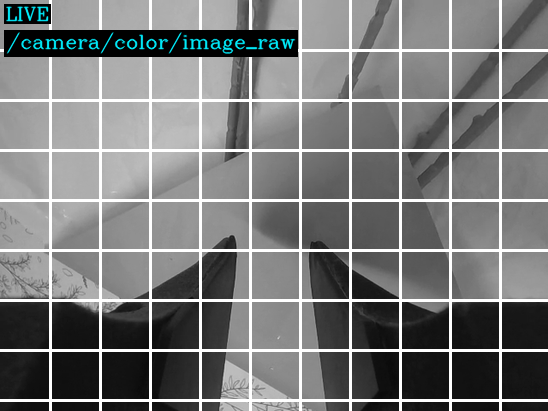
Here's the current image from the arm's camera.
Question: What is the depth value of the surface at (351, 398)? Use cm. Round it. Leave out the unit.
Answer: 7

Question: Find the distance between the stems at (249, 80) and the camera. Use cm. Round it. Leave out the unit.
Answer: 17

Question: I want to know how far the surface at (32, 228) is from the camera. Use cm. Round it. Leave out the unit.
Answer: 26

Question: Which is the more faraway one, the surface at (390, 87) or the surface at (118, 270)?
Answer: surface at (118, 270)

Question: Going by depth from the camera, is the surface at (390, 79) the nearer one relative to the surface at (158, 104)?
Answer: yes

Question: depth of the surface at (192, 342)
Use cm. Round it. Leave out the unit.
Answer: 7

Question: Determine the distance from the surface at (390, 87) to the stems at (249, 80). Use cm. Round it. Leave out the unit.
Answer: 7

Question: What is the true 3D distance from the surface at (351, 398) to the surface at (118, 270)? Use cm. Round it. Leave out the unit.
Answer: 21

